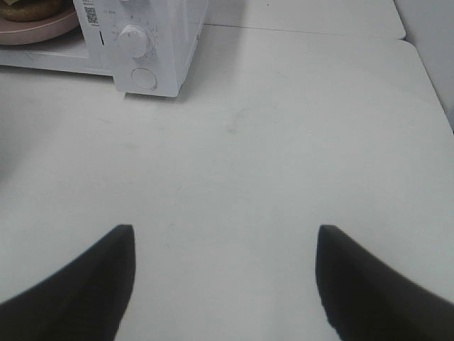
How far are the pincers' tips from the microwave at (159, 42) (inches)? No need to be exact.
15 inches

